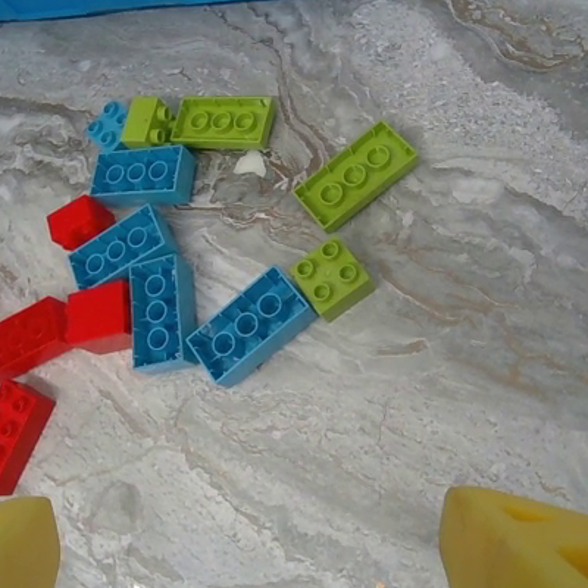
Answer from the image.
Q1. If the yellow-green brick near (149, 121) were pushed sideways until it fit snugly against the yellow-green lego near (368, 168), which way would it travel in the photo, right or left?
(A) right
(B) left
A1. A

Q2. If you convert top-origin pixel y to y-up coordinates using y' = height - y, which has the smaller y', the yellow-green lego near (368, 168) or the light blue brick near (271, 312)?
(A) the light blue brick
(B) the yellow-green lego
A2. A

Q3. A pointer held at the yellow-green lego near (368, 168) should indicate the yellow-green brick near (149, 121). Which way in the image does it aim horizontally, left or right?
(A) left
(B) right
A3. A

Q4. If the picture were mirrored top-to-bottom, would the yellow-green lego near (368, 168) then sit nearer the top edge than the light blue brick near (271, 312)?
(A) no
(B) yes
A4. A

